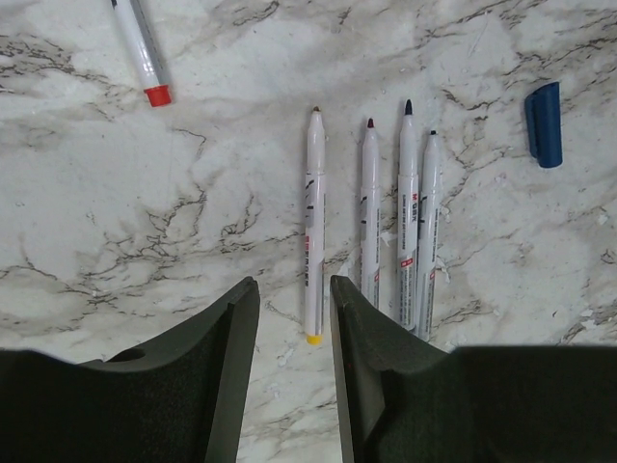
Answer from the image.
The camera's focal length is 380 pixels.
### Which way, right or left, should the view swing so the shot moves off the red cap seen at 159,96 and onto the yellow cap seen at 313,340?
right

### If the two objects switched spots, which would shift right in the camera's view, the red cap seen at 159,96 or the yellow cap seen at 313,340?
the red cap

